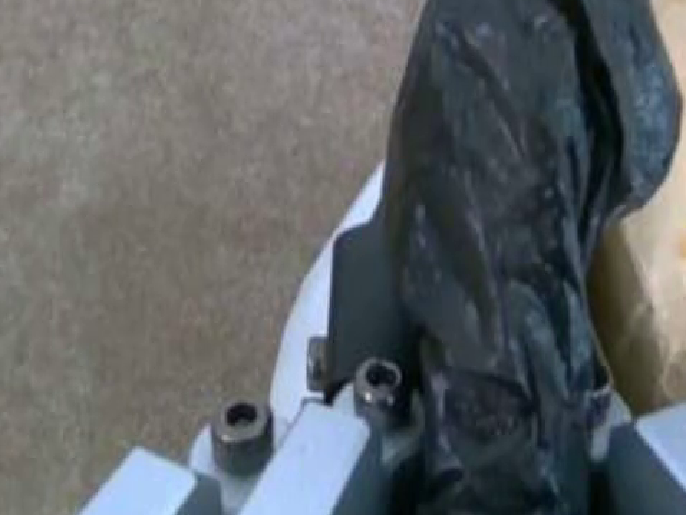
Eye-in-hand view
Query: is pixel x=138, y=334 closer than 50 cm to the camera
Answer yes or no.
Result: Yes
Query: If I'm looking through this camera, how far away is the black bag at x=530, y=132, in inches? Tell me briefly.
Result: The distance from the camera to the black bag at x=530, y=132 is 3.6 in.
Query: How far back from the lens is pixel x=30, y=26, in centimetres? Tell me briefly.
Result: The estimated depth of pixel x=30, y=26 from the camera is 39.9 cm.
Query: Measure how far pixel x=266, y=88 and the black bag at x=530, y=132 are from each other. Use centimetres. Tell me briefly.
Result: The estimated distance from the black bag at x=530, y=132 to pixel x=266, y=88 is 36.0 cm.
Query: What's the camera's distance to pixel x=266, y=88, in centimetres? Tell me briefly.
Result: The camera is separated from pixel x=266, y=88 by 43.7 cm.
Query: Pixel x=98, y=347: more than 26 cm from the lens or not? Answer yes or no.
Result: Yes
